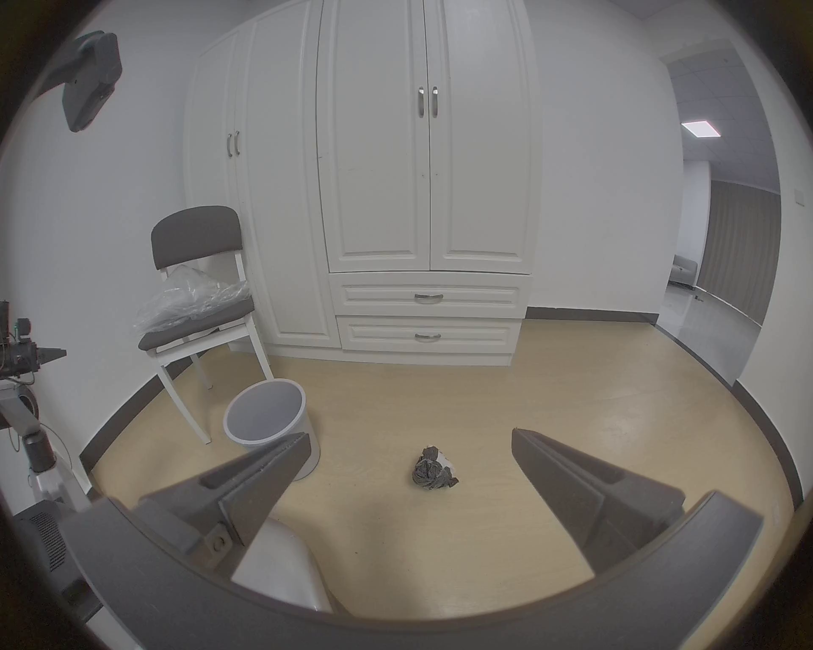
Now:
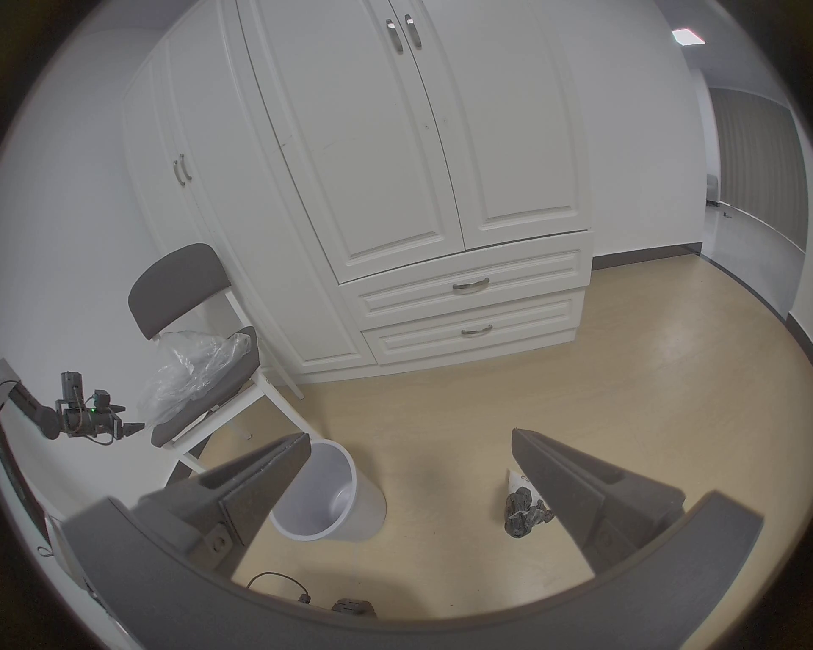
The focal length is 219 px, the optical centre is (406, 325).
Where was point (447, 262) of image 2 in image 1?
[414, 275]
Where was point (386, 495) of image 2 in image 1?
[322, 449]
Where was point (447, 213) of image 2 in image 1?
[422, 240]
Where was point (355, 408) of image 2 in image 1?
[313, 380]
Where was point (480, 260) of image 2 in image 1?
[439, 280]
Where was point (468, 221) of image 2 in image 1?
[436, 249]
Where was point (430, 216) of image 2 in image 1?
[410, 239]
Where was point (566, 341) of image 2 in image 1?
[502, 365]
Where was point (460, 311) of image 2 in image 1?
[417, 317]
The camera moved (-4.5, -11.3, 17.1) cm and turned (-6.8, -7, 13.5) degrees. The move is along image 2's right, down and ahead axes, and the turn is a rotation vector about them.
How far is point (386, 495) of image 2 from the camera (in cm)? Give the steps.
Same point in image 1: (322, 449)
Lens distortion: too large to triangulate
Estimated depth ≈ 52.2 cm
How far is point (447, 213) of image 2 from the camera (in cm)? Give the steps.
Same point in image 1: (422, 240)
Lens distortion: too large to triangulate
Estimated depth ≈ 53.3 cm
